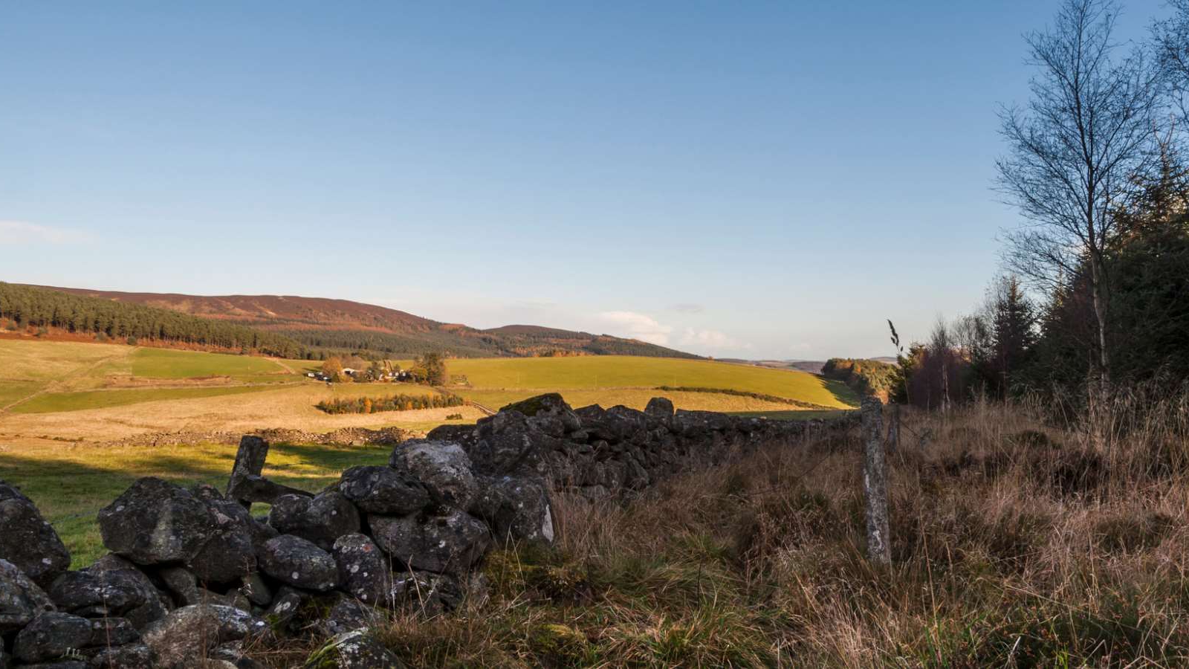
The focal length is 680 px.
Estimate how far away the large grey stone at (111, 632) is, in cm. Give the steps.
Edges: (91, 639), (139, 638)
True size ≈ 18.4 cm
Apparent size = √((139 − 91)² + (639 − 638)²) = 48 px
Depth = focal length × true size / apparent size = 680 × 18.4 / 48 = 260.7 cm
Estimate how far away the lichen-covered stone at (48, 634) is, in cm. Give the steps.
Edges: (13, 644), (93, 626)
True size ≈ 30.2 cm
Apparent size = √((93 − 13)² + (644 − 626)²) = 82 px
Depth = focal length × true size / apparent size = 680 × 30.2 / 82 = 250.4 cm
